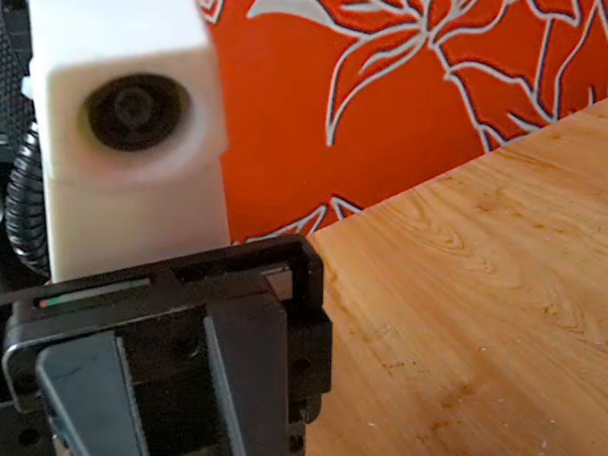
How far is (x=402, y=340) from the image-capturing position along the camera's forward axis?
1.615 ft

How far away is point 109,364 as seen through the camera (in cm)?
14.1

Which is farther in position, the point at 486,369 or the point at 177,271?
the point at 486,369

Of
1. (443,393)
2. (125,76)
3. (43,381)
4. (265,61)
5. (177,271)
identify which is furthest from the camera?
(265,61)

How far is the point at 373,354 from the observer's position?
1.595 feet

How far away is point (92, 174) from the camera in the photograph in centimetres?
12.1

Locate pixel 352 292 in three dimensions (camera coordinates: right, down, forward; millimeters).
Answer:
(42, 60, 576)

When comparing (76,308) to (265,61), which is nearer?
(76,308)

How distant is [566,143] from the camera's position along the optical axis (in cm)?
69.8

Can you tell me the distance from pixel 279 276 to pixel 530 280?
38.2 cm

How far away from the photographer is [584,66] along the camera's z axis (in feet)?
2.612

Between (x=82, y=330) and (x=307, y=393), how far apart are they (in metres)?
0.080

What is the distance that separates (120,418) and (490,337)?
0.379m

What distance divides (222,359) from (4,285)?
0.457ft

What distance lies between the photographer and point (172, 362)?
15.8 cm

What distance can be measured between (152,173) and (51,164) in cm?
2.1

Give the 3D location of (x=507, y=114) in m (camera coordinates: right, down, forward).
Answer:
(0.245, -0.127, 0.790)

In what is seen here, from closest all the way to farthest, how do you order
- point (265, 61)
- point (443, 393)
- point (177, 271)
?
point (177, 271)
point (443, 393)
point (265, 61)

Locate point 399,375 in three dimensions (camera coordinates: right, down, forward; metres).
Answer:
(0.069, 0.106, 0.456)

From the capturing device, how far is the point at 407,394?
17.18 inches

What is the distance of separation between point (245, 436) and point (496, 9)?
0.711 meters

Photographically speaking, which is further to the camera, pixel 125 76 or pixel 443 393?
pixel 443 393

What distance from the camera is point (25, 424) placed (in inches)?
6.30
